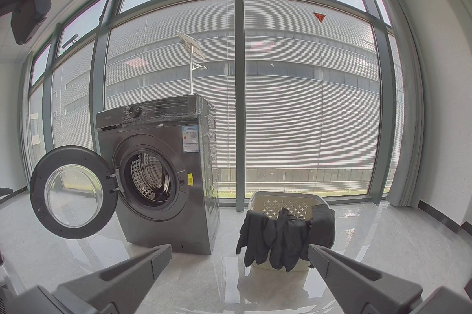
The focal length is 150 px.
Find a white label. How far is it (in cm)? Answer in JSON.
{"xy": [189, 131], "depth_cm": 57.1}
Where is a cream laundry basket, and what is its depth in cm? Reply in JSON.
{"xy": [267, 202], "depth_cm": 82.5}
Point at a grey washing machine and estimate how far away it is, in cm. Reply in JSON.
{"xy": [154, 173], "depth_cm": 82.8}
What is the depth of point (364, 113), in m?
1.077
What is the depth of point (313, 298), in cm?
48.8
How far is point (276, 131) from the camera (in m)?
1.175
